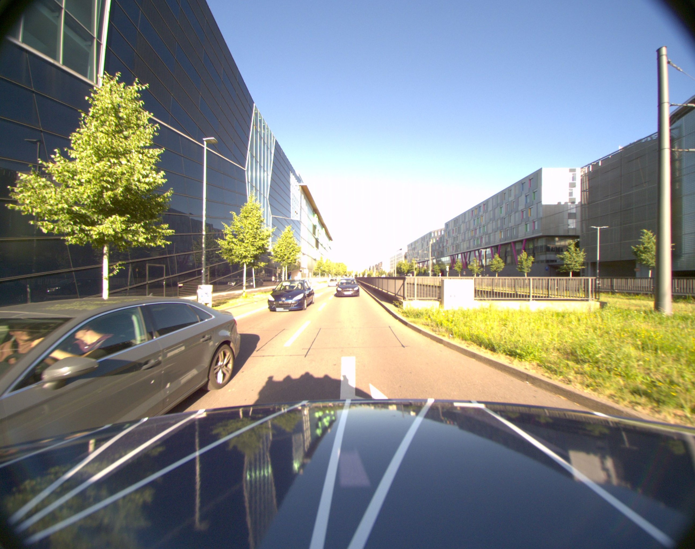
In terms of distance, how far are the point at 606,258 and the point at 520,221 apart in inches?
1011

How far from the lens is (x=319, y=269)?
60.4 m

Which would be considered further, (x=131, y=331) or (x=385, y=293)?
(x=385, y=293)

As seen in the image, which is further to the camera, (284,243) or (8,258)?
(284,243)

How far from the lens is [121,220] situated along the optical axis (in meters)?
7.71

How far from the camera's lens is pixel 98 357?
2310mm

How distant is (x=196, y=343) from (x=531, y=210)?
79.0 meters

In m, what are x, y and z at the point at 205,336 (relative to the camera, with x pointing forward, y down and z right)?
(3.33, 0.81, -1.96)

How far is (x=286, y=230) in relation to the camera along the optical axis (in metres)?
27.4

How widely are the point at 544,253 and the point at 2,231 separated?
80548 millimetres

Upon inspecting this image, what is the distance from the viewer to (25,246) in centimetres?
887

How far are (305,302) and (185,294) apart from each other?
11252mm

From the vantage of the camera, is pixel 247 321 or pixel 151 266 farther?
pixel 151 266

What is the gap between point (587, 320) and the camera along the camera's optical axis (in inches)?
296

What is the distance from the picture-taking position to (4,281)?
27.2ft

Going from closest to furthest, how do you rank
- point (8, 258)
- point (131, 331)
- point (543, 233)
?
point (131, 331), point (8, 258), point (543, 233)

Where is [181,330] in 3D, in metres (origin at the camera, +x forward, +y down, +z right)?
(3.12, 0.69, -2.14)

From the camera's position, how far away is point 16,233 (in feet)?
28.4

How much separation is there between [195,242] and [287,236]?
33.3 feet

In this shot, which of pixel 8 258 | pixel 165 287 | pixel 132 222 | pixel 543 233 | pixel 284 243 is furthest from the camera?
pixel 543 233

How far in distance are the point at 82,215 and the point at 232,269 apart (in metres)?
17.6

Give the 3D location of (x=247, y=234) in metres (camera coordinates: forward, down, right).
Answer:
(16.67, -2.92, -6.93)

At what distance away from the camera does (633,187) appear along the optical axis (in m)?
39.5
